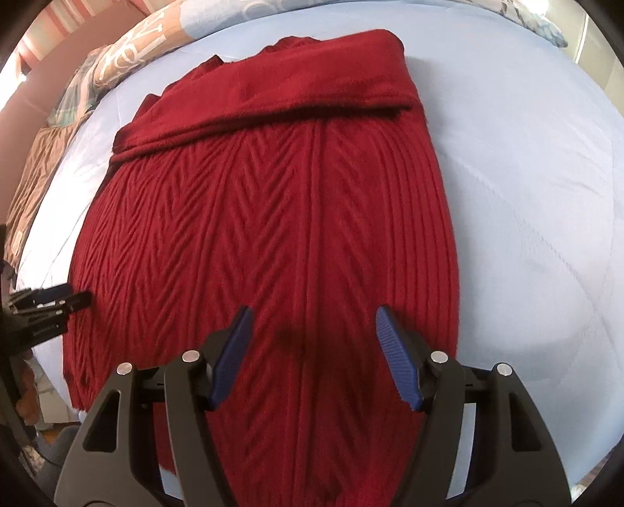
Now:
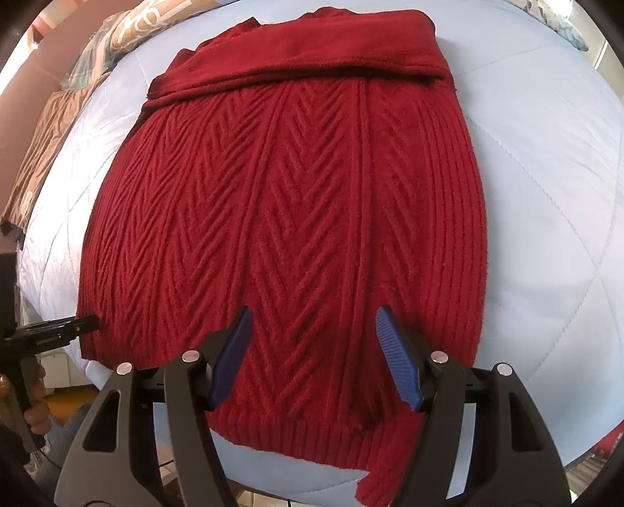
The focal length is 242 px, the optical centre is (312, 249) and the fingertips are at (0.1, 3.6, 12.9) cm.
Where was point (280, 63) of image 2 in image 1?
[231, 111]
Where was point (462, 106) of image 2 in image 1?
[433, 138]
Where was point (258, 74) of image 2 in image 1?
[210, 125]
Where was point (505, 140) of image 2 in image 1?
[483, 170]
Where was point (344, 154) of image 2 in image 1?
[291, 219]
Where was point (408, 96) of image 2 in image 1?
[369, 135]
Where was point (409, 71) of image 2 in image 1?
[370, 105]
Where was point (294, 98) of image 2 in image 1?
[245, 151]
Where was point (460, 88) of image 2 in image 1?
[431, 116]
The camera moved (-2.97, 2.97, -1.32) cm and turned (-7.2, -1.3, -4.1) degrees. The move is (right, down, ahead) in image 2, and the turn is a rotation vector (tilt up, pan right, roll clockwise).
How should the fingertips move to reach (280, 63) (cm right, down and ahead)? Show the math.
In image 1: (231, 111)
Lens distortion: too large to triangulate
Estimated depth ≈ 18.9 cm
Right of the camera ≈ -3.2 cm
Down from the camera ≈ -18.8 cm
From the fingertips = (right, down, depth) − fingertips = (-3.2, -18.8, 18.9) − (0.1, 3.6, 12.9) = (-3.3, -22.4, 6.0) cm
Between the fingers? no
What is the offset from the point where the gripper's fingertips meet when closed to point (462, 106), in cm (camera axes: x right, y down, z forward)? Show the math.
In image 1: (433, 138)
Lens distortion: too large to triangulate
Estimated depth ≈ 16.6 cm
Right of the camera ≈ 14.2 cm
Down from the camera ≈ -13.6 cm
From the fingertips = (right, down, depth) − fingertips = (14.2, -13.6, 16.6) − (0.1, 3.6, 12.9) = (14.1, -17.2, 3.7) cm
Between the fingers? no
